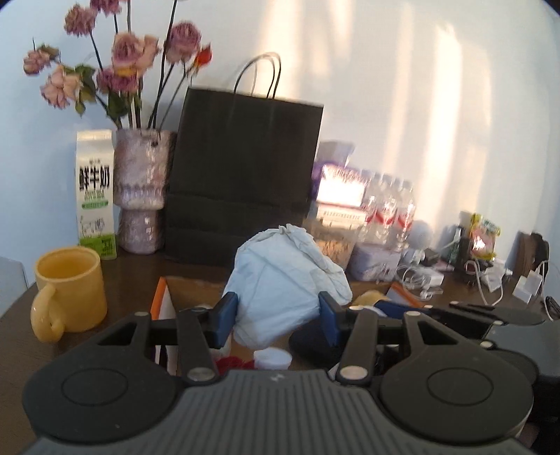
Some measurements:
Side to side, the width of the black paper bag is about 25.6cm.
Looking at the milk carton and the yellow mug, the camera sits closer to the yellow mug.
Of the white cloth and the black paper bag, the one sitting further away is the black paper bag.
